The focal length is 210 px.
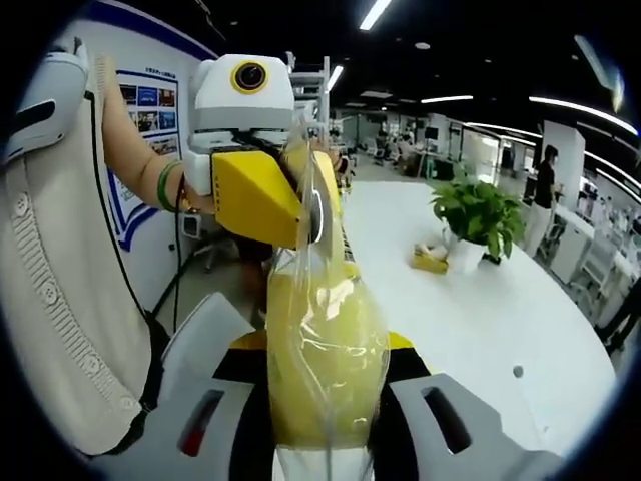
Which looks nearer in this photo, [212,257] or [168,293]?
[168,293]

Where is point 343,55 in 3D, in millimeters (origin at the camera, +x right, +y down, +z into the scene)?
(380, -3323, 2803)

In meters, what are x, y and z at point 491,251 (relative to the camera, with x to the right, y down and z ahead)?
(0.542, 0.046, 0.518)

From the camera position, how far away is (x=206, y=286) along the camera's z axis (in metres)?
1.68

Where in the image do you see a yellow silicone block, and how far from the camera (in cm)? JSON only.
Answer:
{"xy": [326, 351], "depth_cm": 5.8}

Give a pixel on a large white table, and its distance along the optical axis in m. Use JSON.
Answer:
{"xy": [481, 321], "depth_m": 0.439}

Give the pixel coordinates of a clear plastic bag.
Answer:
[323, 302]

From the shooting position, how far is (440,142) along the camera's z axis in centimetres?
504.9

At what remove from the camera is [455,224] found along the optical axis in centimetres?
60.2

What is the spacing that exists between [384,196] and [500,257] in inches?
34.16

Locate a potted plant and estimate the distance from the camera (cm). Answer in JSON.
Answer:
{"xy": [480, 212], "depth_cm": 50.9}

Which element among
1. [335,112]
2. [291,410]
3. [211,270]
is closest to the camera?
[291,410]

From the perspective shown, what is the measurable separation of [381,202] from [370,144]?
17.345ft

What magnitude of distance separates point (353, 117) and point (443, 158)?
287.9 cm

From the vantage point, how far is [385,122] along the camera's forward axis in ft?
17.82

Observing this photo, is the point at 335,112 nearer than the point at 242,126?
No

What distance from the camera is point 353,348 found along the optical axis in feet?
0.20

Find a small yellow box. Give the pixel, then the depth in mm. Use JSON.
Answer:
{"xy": [433, 259], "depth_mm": 635}

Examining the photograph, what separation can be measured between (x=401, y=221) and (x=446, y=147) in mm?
5741

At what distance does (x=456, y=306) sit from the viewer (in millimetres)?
507

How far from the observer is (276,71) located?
121 millimetres

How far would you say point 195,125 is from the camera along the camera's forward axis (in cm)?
11.7
